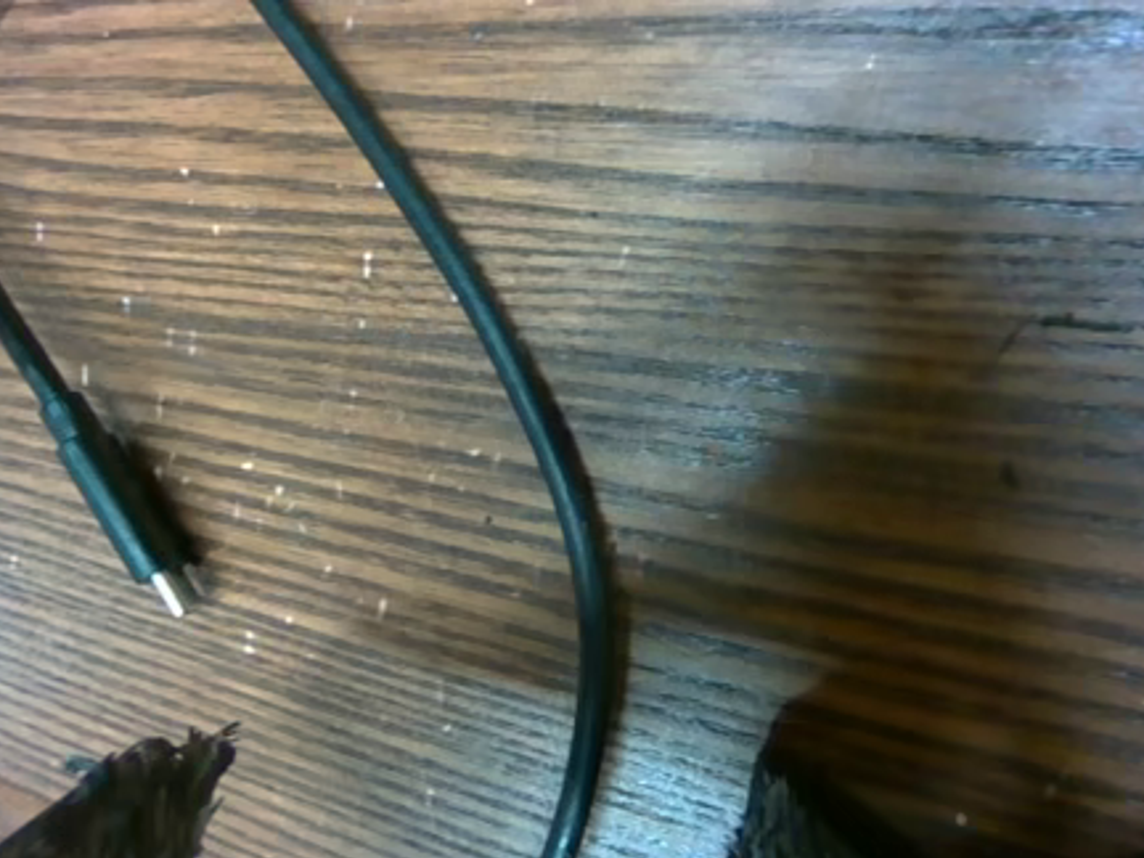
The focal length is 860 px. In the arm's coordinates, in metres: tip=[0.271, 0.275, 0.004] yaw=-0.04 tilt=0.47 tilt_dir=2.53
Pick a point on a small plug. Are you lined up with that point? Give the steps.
Small plug: pixel (123, 493)
Where the gripper would land: (530, 725)
Offset right in the image ≈ -0.058 m
Offset up in the image ≈ 0.026 m
Image right, in the arm's axes = (cos(yaw), sin(yaw)) = (cos(-0.04), sin(-0.04)) = (0.999, -0.040)
Image up, in the arm's axes = (-sin(yaw), cos(yaw)) = (0.040, 0.999)
Move = offset right × image right + offset up × image up = -0.058 × (0.999, -0.040) + 0.026 × (0.040, 0.999) = (-0.057, 0.028) m
Target = tip + move = (0.271, 0.275) + (-0.057, 0.028) = (0.214, 0.303) m
Length of the move = √((-0.057)² + 0.028²) = 0.064 m
Lined up (within 0.02 m)? 0.064 ≥ 0.02, so no
